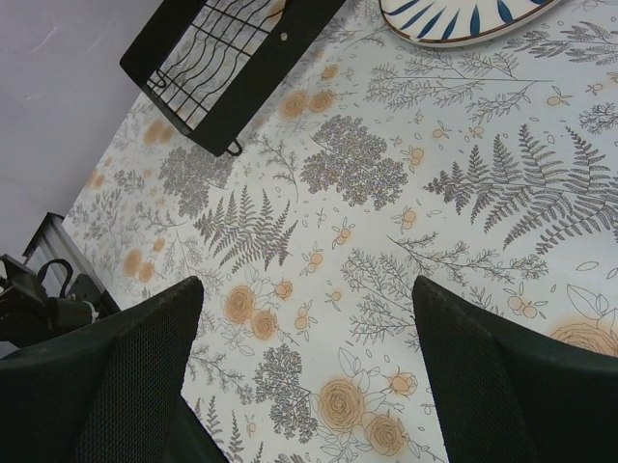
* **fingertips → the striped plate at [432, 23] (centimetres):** 33.3
